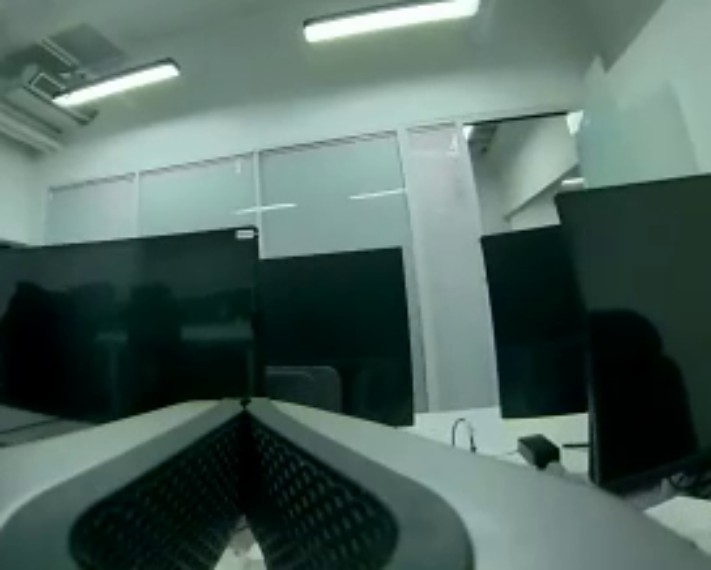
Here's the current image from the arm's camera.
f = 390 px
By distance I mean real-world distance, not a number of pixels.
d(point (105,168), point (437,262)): 2.97 m.
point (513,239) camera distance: 0.77 m.
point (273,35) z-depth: 2.88 m.
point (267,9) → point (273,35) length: 0.23 m.
